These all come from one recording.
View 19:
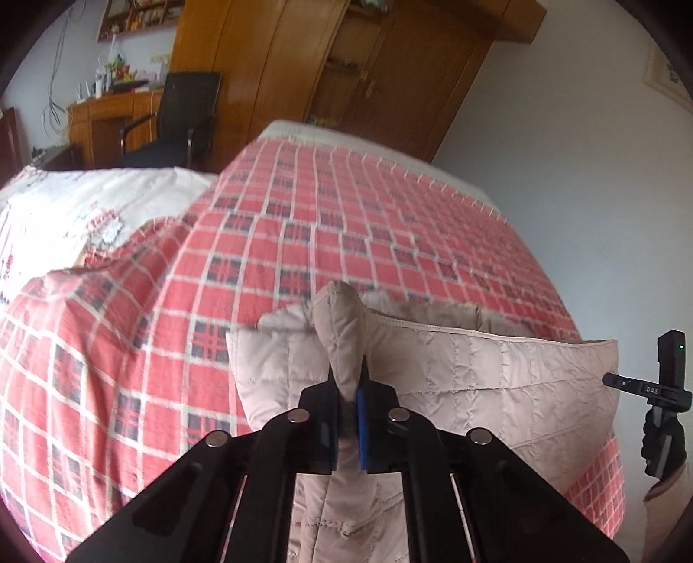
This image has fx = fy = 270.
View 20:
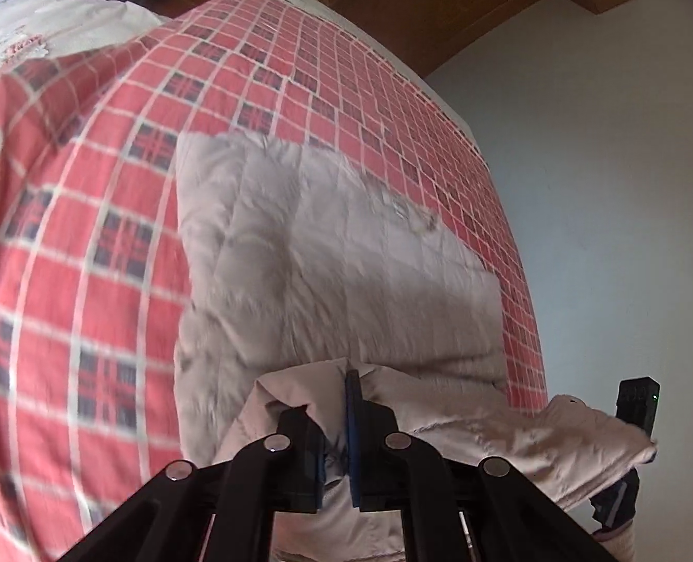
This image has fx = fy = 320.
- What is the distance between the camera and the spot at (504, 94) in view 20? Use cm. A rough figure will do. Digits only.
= 163
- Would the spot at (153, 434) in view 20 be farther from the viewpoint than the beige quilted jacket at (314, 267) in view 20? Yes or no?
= no
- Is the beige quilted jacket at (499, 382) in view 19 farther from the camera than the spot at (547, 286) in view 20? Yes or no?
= no
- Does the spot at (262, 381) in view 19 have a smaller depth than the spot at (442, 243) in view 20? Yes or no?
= yes
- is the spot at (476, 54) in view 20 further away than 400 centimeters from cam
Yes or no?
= no
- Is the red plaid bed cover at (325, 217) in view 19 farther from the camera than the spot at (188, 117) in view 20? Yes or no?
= yes
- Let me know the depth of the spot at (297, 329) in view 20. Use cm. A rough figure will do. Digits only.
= 22
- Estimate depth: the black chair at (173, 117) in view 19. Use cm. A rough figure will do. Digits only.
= 123
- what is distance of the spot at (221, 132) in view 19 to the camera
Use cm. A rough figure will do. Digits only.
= 151
